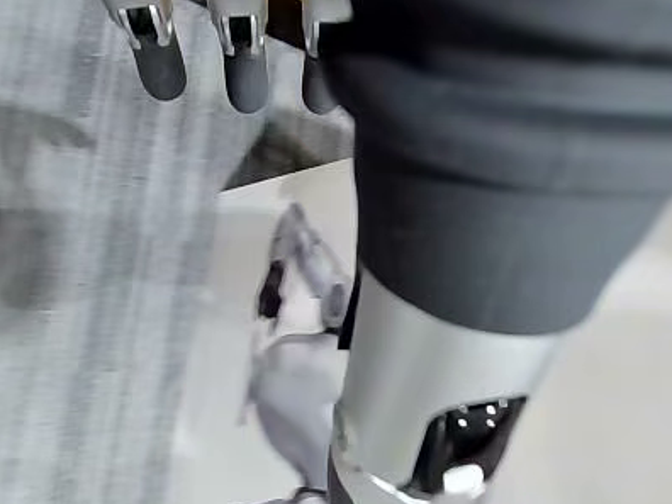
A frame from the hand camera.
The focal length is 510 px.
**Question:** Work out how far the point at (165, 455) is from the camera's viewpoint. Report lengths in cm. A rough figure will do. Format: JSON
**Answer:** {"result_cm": 61}

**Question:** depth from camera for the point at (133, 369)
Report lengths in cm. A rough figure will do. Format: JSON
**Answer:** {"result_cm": 60}

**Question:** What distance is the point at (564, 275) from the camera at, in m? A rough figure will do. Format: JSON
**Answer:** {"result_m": 0.07}

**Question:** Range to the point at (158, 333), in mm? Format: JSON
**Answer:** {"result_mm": 614}

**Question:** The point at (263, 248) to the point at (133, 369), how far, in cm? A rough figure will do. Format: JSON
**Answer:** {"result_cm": 21}

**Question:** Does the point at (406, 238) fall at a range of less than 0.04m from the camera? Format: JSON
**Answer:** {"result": false}

